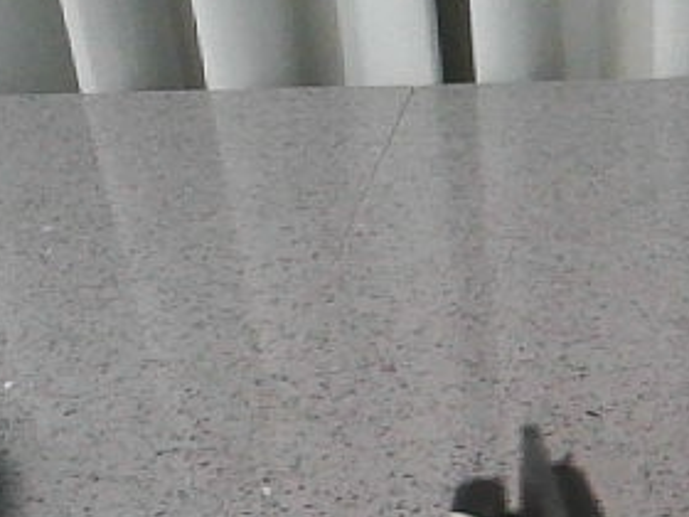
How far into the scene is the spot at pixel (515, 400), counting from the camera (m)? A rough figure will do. 0.45
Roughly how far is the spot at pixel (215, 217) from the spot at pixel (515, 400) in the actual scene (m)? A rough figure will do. 0.23
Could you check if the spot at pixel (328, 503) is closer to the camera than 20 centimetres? no
